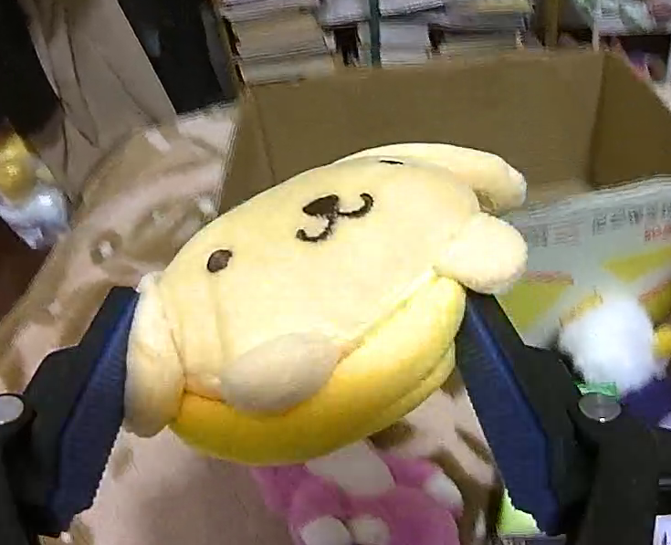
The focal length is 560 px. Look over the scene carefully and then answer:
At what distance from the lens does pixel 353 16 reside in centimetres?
100.5

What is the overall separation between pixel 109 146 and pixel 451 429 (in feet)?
3.309

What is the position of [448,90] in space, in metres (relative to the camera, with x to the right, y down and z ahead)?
(0.073, -0.112, 0.337)

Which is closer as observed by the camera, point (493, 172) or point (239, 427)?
point (239, 427)

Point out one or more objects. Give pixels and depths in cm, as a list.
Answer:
- fuzzy pink plush (364, 515): 21.5 cm
- white pompom (611, 337): 25.9 cm
- cardboard box (602, 141): 35.6 cm
- yellow dog plush (328, 277): 10.6 cm

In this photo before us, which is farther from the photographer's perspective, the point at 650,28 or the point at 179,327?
the point at 650,28

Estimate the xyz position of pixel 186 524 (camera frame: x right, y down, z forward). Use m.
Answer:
(-0.073, 0.135, 0.267)

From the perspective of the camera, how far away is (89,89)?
3.212ft

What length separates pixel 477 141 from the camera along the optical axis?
1.192 feet

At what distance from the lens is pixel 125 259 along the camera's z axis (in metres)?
0.419

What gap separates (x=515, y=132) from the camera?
0.360 meters

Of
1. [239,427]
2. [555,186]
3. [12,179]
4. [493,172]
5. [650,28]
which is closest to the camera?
[239,427]

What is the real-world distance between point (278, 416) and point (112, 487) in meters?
0.242

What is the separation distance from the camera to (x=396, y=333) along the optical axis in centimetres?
10.4

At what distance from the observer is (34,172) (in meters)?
0.975

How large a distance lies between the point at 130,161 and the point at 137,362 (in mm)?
476

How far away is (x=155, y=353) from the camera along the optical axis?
104 millimetres

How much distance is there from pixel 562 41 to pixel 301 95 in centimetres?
105.5
